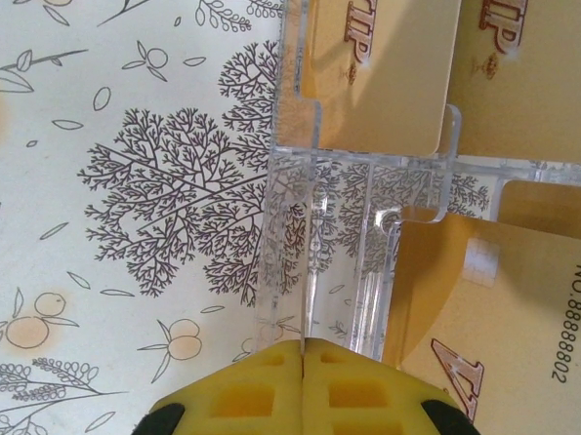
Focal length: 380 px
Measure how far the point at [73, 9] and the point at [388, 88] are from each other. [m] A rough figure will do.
About 0.09 meters.
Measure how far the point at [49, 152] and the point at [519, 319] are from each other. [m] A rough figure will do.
About 0.13 meters.
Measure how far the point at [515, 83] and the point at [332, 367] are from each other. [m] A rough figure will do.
About 0.07 meters.
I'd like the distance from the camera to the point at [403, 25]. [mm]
About 89 millimeters.
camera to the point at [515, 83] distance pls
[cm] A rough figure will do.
About 8 centimeters.
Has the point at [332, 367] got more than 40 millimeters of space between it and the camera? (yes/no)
Yes.
